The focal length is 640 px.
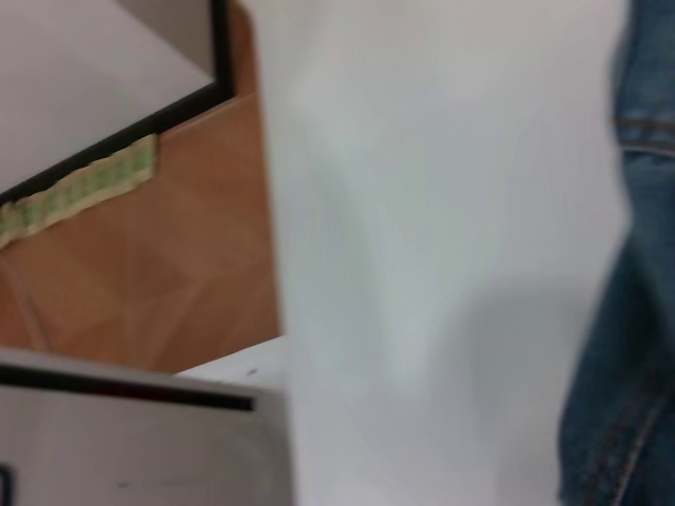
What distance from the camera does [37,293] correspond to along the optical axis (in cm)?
150.5

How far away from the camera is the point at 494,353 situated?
0.816ft

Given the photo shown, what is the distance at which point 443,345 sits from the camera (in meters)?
0.257

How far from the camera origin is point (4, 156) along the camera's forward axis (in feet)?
4.658

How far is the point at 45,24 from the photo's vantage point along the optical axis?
1.031 m

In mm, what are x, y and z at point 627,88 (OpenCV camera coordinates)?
(107, -63, 245)

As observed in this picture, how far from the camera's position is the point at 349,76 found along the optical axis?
1.014ft

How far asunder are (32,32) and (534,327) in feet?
3.480

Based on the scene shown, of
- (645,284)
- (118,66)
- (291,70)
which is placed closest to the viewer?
(645,284)

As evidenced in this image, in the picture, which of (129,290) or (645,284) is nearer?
(645,284)

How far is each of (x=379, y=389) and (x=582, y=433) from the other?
0.080 m

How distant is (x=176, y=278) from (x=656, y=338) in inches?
46.16

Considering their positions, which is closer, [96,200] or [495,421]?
[495,421]

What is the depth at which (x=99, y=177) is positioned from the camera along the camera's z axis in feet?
4.873

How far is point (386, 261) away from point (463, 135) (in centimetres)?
6.3

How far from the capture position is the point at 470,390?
250mm

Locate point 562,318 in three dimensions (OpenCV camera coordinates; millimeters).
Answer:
(80, 24, 237)

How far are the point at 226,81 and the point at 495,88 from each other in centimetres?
113.2

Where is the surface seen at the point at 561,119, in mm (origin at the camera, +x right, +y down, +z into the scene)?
(85, -53, 254)

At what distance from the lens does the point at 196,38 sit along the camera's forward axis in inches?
47.42

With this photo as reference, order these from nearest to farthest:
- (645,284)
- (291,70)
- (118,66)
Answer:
(645,284) → (291,70) → (118,66)

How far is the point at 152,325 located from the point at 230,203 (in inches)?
11.65

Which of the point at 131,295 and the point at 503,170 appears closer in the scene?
the point at 503,170
